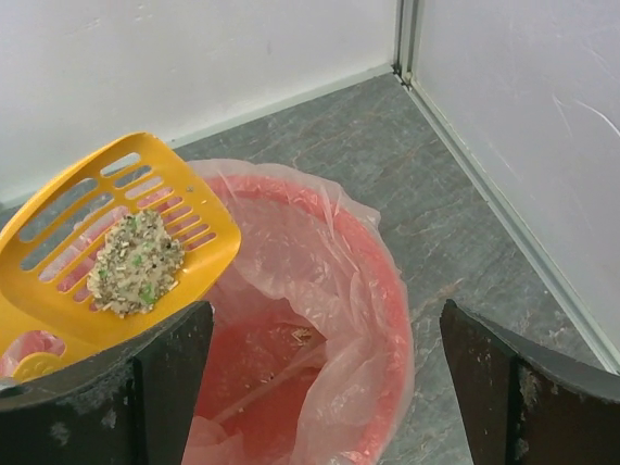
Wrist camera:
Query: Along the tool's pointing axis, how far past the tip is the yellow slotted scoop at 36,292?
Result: 3.8 cm
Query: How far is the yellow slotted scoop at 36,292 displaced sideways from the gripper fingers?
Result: 14.0 cm left
